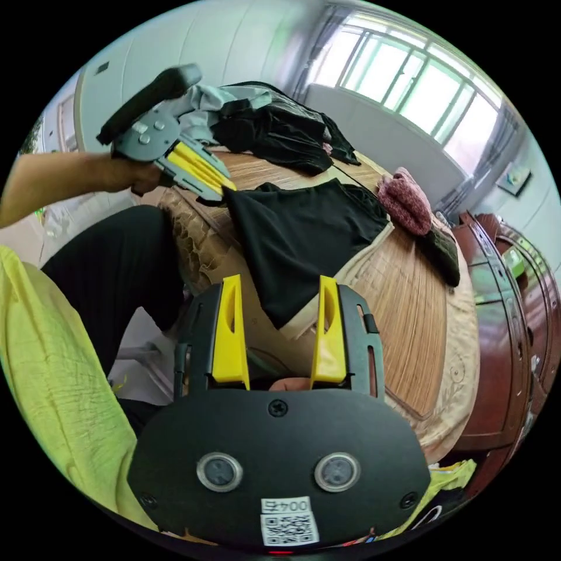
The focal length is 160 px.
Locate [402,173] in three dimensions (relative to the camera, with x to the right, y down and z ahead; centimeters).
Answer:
(51.5, -46.6, 47.7)

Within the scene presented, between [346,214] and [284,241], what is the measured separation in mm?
253

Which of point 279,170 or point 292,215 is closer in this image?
point 292,215

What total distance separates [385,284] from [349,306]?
35.3cm

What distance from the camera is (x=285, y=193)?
0.361 meters

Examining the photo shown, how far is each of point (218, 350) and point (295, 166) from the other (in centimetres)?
64.9

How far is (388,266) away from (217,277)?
440 mm

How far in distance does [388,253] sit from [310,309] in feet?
1.236

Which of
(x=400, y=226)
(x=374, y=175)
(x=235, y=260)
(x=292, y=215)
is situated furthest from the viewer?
(x=374, y=175)

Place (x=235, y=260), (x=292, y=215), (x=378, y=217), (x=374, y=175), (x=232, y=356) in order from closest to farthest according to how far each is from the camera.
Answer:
1. (x=232, y=356)
2. (x=235, y=260)
3. (x=292, y=215)
4. (x=378, y=217)
5. (x=374, y=175)

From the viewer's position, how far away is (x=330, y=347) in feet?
0.227

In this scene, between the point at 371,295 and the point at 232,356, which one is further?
the point at 371,295

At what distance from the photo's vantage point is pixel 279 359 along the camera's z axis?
273 mm

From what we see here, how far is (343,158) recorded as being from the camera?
0.742 metres

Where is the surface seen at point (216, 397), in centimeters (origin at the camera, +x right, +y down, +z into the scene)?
(-2.2, 3.9, 4.6)

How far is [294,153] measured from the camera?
51.2cm

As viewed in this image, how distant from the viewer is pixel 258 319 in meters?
0.264

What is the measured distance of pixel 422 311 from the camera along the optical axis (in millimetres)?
365

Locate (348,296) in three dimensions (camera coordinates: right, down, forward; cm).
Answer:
(4.2, 0.8, 9.5)

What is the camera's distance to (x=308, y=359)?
242 millimetres

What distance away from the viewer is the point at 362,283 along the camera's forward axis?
333mm

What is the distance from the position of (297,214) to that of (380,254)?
0.268 metres

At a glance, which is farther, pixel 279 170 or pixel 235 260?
pixel 279 170
